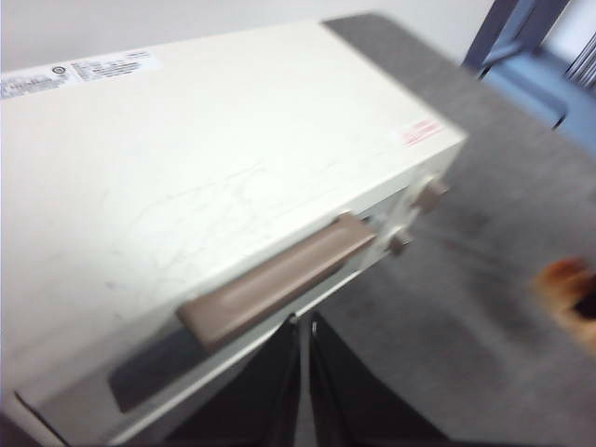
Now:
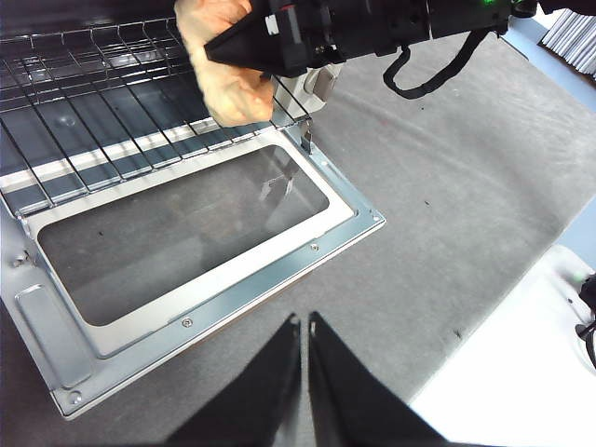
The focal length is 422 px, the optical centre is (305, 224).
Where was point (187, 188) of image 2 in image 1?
hidden
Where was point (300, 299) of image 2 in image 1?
out of view
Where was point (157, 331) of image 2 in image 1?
out of view
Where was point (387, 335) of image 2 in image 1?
out of view
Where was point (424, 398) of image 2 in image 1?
out of view
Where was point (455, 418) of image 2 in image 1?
out of view
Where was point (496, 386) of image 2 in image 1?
out of view
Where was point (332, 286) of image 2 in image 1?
out of view
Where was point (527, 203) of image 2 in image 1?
out of view
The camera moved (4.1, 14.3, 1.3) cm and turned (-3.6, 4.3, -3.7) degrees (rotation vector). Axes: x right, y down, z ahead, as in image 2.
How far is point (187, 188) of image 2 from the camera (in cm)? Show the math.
Match in image 1: hidden, so can't triangulate
Depth: about 40.3 cm
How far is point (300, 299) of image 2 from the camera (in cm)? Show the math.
Match in image 1: out of view, so can't triangulate
Depth: about 37.5 cm
